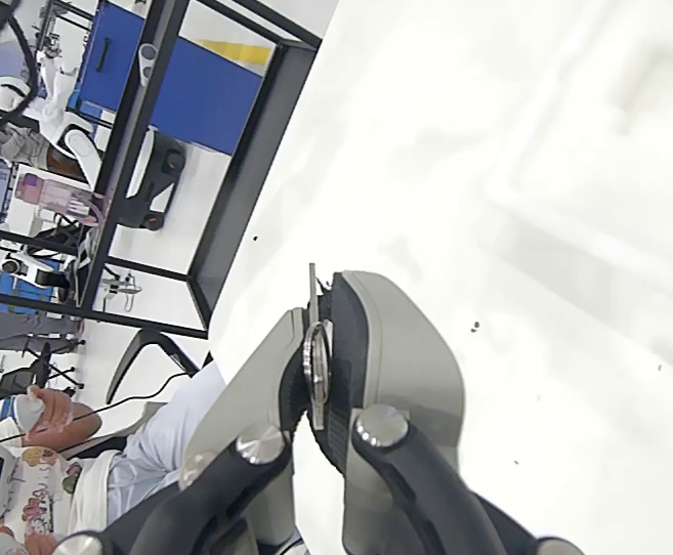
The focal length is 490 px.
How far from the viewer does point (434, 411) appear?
0.092 meters

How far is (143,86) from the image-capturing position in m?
1.037

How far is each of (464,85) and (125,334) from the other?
326.3cm

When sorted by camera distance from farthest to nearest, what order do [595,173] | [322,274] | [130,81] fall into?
[130,81], [322,274], [595,173]

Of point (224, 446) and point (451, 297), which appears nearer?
point (224, 446)

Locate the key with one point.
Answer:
[313,361]

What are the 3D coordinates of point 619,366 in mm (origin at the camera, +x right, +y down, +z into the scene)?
(174, 54, 298)

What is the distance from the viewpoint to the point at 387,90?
0.552 m

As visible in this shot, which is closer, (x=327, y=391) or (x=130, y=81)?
(x=327, y=391)

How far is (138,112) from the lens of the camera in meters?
1.019

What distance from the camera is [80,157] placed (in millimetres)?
2682

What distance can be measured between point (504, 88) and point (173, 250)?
2.800m

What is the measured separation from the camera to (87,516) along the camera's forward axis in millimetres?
861

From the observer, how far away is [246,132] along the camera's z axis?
1.412m

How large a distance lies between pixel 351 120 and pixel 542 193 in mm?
324

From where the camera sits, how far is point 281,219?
68.3 centimetres

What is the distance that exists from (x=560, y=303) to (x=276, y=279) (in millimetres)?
404

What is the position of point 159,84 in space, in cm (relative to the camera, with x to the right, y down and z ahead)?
(-36.3, -39.1, 100.9)
